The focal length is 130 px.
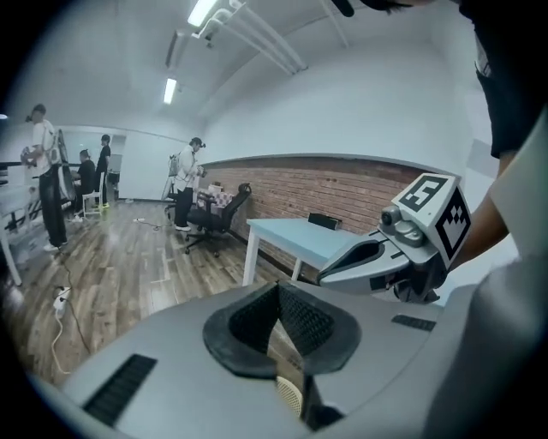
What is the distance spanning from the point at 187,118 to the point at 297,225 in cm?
528.7

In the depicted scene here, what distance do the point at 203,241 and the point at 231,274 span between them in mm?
935

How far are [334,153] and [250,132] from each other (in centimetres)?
153.1

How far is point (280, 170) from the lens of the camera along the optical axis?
1.682m

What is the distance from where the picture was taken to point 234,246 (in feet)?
6.635

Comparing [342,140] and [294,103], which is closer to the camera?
[342,140]

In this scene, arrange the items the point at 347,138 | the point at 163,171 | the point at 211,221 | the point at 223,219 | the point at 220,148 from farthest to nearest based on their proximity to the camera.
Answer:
1. the point at 163,171
2. the point at 220,148
3. the point at 223,219
4. the point at 211,221
5. the point at 347,138

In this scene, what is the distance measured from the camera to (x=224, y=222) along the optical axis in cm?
176.3

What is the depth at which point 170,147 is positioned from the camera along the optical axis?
3.327 metres

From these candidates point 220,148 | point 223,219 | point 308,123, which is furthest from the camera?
point 220,148

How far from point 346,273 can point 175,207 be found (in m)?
2.713

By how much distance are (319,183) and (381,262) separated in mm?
1321

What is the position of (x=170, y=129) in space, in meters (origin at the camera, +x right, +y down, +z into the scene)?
(-3.445, -2.899, 3.086)

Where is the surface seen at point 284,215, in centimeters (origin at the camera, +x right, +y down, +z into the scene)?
(12.5, -1.0, 162.3)

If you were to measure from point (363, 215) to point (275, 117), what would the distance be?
66.06 inches

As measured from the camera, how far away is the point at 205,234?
1.777m

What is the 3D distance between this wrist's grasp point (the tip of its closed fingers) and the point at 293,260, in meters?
1.518

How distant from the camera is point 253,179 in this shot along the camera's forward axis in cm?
207.0

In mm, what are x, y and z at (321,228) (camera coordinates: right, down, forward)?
(376, 97, 1005)

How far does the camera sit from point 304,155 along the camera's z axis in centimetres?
135.9

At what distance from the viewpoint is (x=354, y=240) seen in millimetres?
175

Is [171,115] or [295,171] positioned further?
[171,115]

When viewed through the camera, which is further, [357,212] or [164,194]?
[164,194]

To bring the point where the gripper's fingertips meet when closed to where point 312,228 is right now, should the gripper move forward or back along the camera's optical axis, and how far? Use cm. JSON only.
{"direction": "forward", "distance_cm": 82.3}

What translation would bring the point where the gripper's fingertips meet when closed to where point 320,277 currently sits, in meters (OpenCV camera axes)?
(0.049, 0.022, 0.036)

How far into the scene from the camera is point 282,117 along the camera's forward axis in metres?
1.477

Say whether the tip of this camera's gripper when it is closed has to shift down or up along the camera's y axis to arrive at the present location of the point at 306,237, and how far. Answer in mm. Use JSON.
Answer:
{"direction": "down", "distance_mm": 61}
